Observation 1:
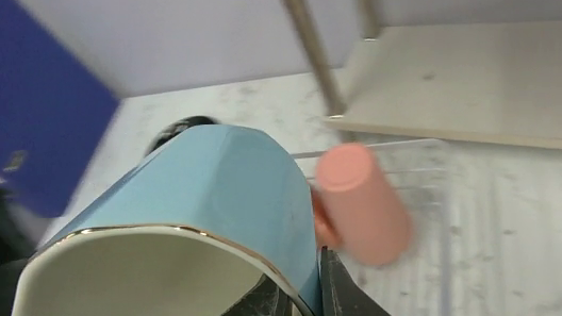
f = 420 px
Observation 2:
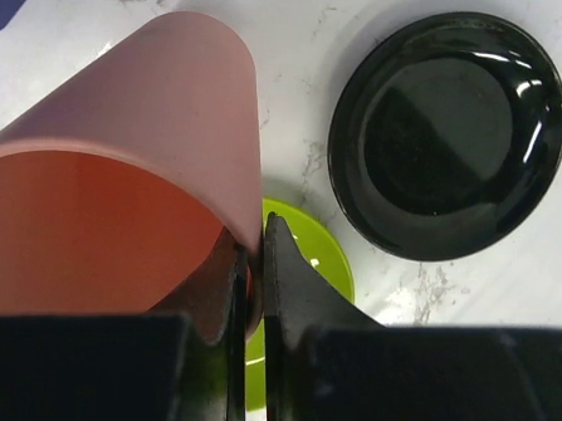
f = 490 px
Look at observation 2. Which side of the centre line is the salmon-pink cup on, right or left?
left
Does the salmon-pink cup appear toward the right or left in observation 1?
right
